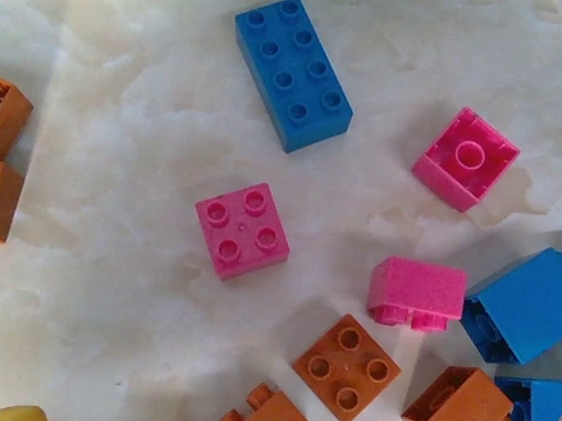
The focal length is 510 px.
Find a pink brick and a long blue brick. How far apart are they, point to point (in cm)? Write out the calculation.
Pink brick: pixel (466, 159), depth ≈ 22.1 cm
Long blue brick: pixel (284, 55), depth ≈ 22.3 cm
Offset across the image ≈ 9.3 cm
Depth offset = 22.3 − 22.1 = 0.2 cm
Total distance = √(offset across the image² + depth offset²) = √(9.3² + 0.2²) = 9.3 cm
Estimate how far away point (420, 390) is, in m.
0.22
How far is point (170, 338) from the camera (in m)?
0.21
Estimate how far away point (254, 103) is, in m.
0.24
